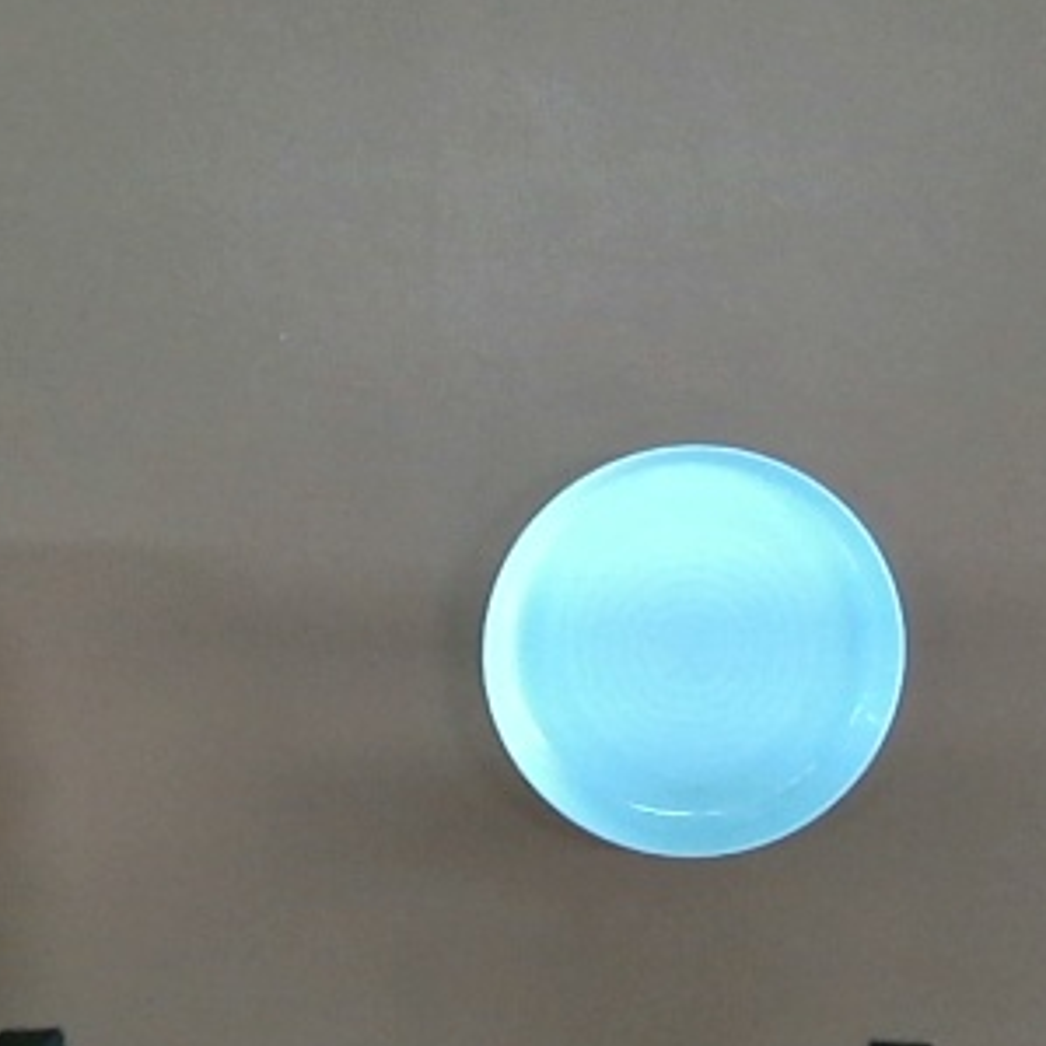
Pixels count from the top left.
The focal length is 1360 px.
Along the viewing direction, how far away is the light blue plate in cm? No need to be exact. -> 61 centimetres.
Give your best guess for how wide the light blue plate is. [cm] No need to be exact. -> 18 centimetres.
